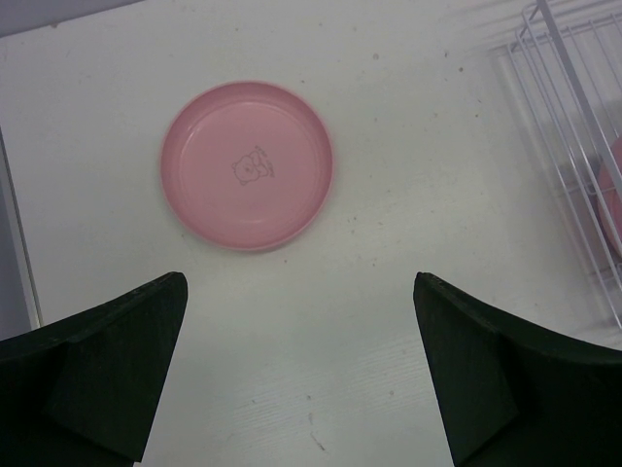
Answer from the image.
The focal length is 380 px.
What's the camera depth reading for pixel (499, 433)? Approx. 83 mm.
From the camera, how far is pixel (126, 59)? Approx. 462 mm.
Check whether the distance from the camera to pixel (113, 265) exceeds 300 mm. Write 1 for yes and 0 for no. 1
